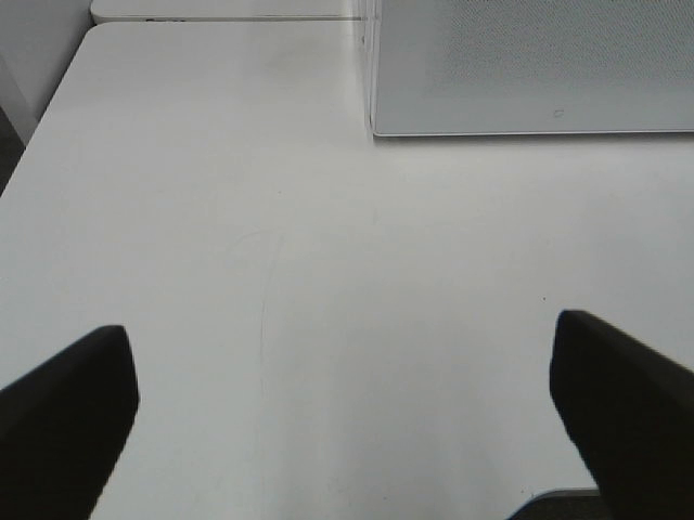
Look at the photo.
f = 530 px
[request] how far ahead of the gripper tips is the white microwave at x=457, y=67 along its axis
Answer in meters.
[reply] 0.396
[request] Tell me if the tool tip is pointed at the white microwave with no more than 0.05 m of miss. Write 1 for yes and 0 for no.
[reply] 0
